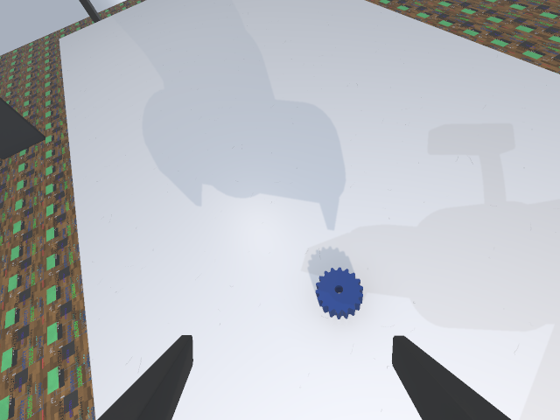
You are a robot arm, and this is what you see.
Tell me how far it is between the gear at x=342, y=299 and the point at x=449, y=36. Give it in centimetres. No need to be exact. Write numbers in words. Answer: forty-four centimetres
Estimate depth: the gear at x=342, y=299. Give it in centimetres. No need to be exact. Write numbers in words. Answer: twenty-three centimetres
From where this photo was taken, how far away is the point at x=422, y=48 (centimetres)? No need to be exact. Write numbers in words. Answer: forty-two centimetres
Measure the point at x=422, y=48 to the point at x=512, y=372, straight line. Give it in centimetres. No need to be exact. Write numbers in words. Answer: forty-two centimetres
i need the depth for the point at x=512, y=372
Give it in centimetres. No need to be exact. Write numbers in words. Answer: twenty centimetres
